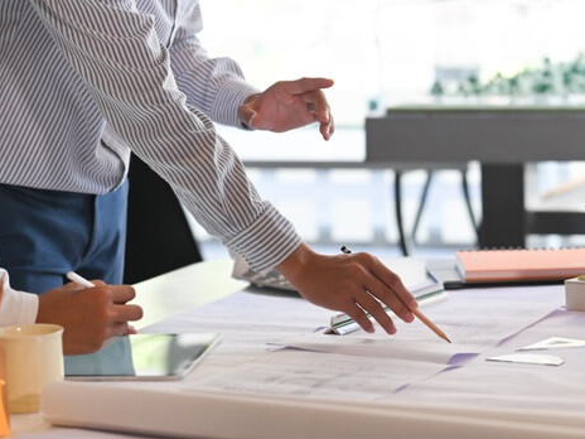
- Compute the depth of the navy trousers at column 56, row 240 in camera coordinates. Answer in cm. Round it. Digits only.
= 298
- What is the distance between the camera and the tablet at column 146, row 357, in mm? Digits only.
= 2381
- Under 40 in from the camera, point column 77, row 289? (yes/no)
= no
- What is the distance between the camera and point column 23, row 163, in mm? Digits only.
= 2858
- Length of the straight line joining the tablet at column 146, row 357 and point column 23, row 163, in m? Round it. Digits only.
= 0.59
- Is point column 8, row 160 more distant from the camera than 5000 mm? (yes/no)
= no
